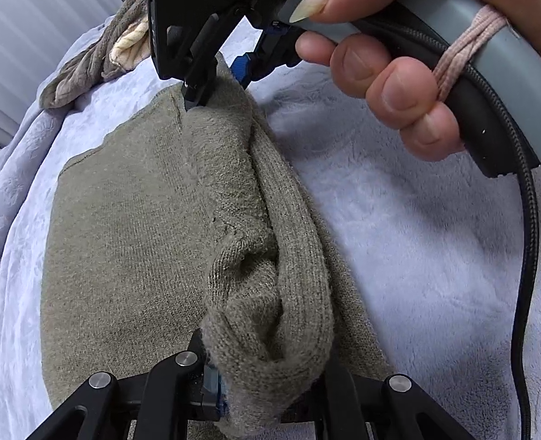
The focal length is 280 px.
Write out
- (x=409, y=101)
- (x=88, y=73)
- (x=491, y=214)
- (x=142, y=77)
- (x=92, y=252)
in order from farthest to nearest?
1. (x=88, y=73)
2. (x=142, y=77)
3. (x=92, y=252)
4. (x=491, y=214)
5. (x=409, y=101)

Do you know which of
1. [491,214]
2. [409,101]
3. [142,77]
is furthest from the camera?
[142,77]

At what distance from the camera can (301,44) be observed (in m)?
0.09

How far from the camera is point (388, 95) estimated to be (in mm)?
69

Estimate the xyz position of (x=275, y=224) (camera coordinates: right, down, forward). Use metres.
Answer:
(0.002, 0.002, 0.106)

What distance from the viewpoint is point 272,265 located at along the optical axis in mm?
97

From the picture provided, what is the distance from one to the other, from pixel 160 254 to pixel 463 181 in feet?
0.54

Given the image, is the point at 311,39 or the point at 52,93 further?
the point at 52,93

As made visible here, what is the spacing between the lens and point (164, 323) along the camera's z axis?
0.12 m

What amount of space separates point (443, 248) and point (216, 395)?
111mm

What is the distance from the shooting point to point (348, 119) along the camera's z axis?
168 mm

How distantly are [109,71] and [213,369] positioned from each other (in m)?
0.49

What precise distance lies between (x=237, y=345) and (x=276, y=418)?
0.078 ft

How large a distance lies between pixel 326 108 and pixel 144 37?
0.37 metres

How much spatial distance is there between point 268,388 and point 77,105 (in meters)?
0.65

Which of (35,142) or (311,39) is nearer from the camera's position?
(311,39)

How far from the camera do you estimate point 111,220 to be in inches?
6.46

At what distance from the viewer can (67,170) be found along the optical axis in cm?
23.3

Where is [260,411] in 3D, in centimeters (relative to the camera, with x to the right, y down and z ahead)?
(-0.2, 5.0, 6.2)

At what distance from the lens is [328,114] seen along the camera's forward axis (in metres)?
0.18

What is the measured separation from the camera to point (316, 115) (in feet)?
0.59

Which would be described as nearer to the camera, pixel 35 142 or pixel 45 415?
pixel 45 415

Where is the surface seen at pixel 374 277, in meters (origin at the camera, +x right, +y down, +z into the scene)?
(0.047, 0.026, 0.121)
